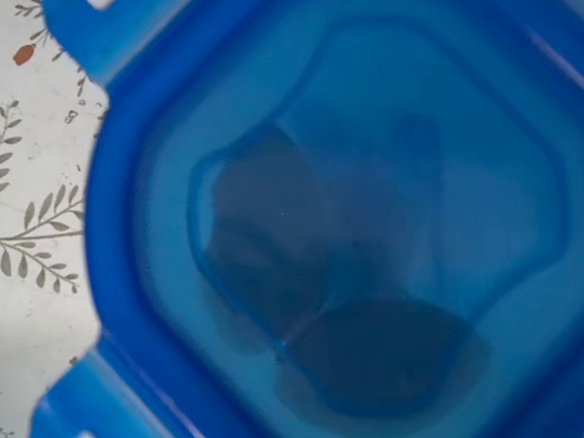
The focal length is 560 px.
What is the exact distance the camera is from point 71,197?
242mm

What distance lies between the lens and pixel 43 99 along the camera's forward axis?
0.249m

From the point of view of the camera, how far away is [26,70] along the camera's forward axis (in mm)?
252

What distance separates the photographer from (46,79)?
25.1 cm

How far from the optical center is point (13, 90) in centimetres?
25.1

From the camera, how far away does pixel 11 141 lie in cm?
24.8
